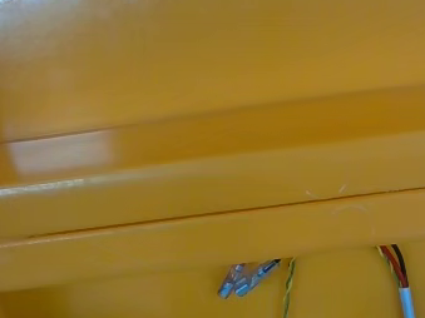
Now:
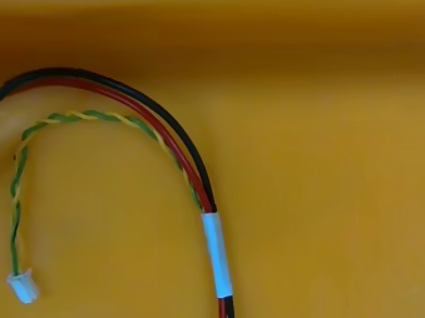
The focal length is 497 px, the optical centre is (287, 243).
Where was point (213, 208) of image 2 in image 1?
[407, 284]
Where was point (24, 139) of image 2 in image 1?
[295, 256]
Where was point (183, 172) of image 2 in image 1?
[390, 264]
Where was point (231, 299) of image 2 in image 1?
out of view
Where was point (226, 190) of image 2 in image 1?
[414, 273]
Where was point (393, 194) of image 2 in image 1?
out of view
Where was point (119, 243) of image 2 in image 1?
[348, 309]
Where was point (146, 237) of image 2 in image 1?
[364, 304]
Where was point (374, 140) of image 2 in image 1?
out of view
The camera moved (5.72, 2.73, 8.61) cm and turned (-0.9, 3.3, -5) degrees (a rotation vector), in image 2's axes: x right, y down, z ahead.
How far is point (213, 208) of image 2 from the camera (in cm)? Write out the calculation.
In image 1: (407, 284)
Lens distortion: small
With the camera's turn undone = (407, 284) rotated by (0.9, -3.3, 5) degrees = (373, 285)
Disparity in x = 373 - 213 = 160 px
Pixels from centre = 373 - 287 = 86 px
Depth = (focal length * move right - pixels from centre * move ahead) / disparity = (497 * 5.72 - 86 * 8.61) / 160 = (2842.84 - 740.46) / 160 = 2102.38 / 160 = 13.1 cm
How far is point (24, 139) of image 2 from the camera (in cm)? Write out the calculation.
In image 1: (295, 256)
Lens distortion: small
With the camera's turn undone = (295, 256) rotated by (0.9, -3.3, 5) degrees = (266, 248)
Disparity in x = 266 - 24 = 242 px
Pixels from centre = 266 - 287 = -21 px
Depth = (focal length * move right - pixels from centre * move ahead) / disparity = (497 * 5.72 - (-21) * 8.61) / 242 = (2842.84 - (-180.81)) / 242 = 3023.65 / 242 = 12.5 cm
